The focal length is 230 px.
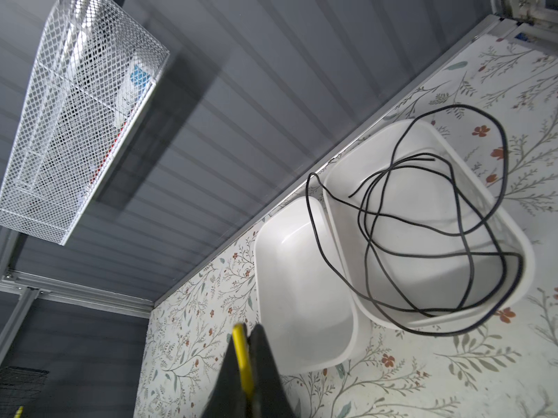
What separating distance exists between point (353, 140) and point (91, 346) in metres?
0.956

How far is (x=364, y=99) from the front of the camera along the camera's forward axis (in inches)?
18.84

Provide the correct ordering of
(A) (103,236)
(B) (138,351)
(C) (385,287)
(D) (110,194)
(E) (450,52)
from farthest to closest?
(B) (138,351), (A) (103,236), (D) (110,194), (E) (450,52), (C) (385,287)

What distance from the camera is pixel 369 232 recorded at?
1.270 feet

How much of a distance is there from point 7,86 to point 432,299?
674mm

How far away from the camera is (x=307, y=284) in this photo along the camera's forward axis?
1.410ft

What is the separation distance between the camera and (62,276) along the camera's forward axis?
67.7 centimetres

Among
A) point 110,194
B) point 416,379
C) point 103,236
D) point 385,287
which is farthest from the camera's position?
point 103,236

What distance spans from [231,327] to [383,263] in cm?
35.0

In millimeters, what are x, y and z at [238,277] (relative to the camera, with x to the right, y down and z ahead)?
(-103, 157, 570)

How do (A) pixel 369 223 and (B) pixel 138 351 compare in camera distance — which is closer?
(A) pixel 369 223

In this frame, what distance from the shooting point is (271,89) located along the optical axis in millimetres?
422

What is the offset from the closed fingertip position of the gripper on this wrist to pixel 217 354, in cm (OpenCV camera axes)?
(-12.8, 25.7, 42.4)

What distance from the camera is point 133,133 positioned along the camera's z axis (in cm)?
41.7

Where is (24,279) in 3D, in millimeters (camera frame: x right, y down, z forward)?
(-773, 203, 623)

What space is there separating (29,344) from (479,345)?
3.258ft

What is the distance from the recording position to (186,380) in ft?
1.819

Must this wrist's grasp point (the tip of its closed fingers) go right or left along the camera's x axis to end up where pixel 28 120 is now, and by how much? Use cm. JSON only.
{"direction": "left", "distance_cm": 29.7}

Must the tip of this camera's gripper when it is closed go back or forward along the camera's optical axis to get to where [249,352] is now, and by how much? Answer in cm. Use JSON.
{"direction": "back", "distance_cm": 1.7}

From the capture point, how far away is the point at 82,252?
0.618 m

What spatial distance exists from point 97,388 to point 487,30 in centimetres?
120.1

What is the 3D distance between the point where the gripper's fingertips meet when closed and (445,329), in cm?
28.9

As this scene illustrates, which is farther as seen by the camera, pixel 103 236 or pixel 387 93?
pixel 103 236

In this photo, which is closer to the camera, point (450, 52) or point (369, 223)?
point (369, 223)

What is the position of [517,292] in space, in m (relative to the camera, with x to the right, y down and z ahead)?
(0.190, 0.062, 0.217)

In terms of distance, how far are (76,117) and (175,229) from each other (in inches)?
13.75

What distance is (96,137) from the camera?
0.370 m
